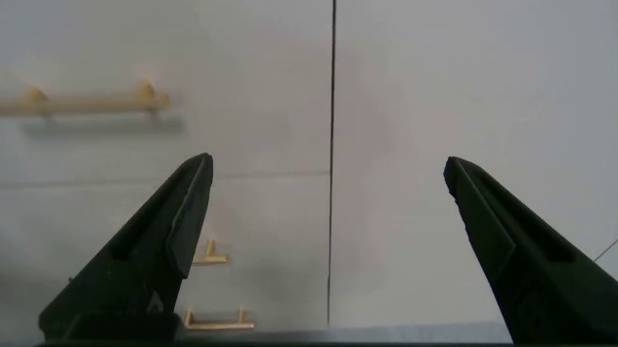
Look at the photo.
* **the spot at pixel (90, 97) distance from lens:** 0.273 m
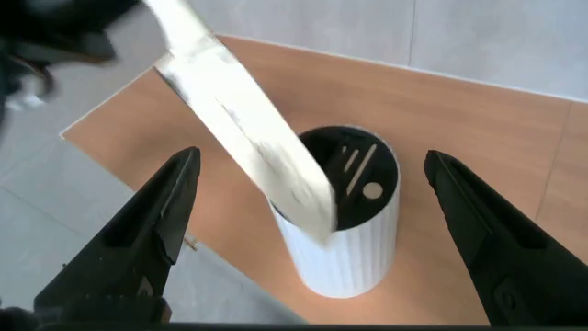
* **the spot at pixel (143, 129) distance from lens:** 0.848 m
